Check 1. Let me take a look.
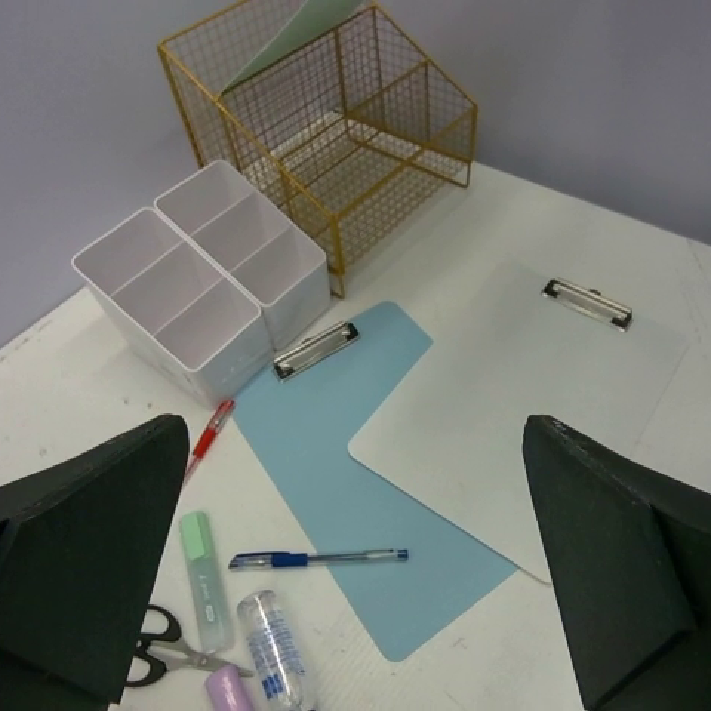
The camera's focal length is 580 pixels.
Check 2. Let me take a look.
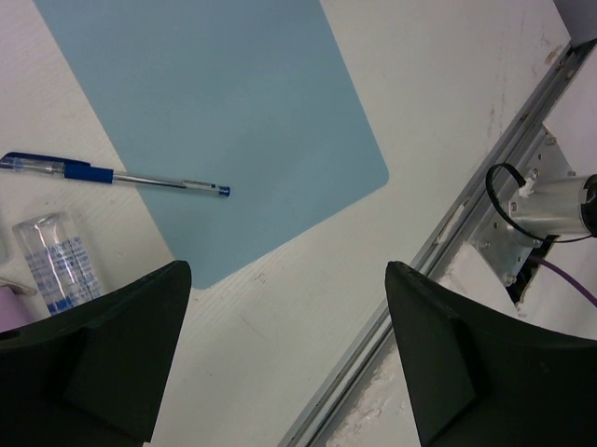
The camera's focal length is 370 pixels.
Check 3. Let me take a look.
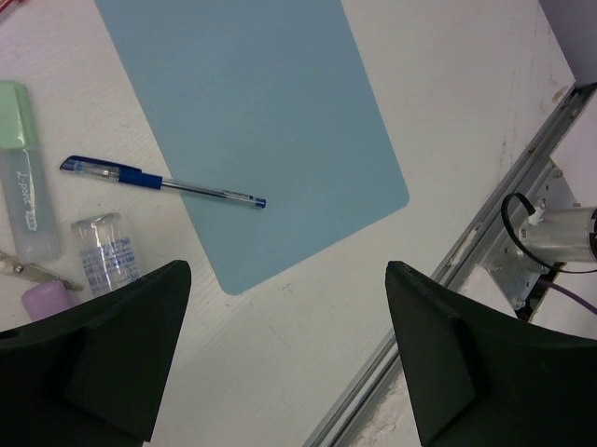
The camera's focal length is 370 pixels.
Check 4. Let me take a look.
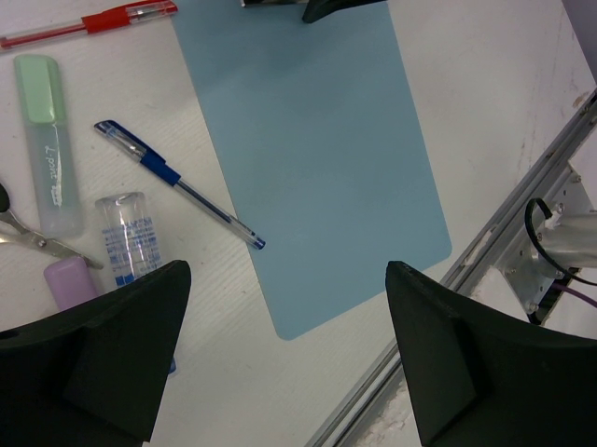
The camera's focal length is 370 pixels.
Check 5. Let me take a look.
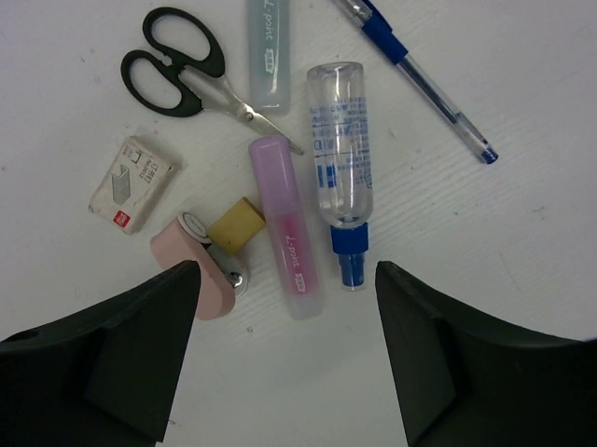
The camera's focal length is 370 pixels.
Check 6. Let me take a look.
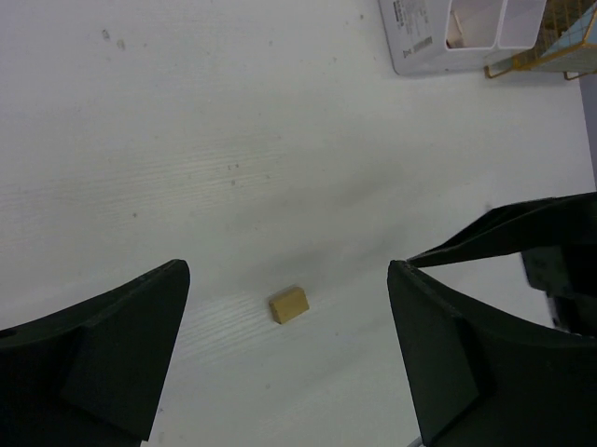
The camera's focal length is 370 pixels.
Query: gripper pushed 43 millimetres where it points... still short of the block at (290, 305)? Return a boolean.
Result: true
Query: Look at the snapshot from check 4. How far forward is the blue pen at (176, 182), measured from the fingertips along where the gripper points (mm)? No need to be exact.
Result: 116 millimetres
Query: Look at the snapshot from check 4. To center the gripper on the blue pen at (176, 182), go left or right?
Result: left
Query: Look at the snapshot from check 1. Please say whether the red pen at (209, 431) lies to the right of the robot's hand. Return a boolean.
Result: false
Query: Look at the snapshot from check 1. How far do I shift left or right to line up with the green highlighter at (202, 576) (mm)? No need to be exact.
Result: left: 135 millimetres
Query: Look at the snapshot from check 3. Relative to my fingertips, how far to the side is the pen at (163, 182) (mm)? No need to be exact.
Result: left: 98 millimetres
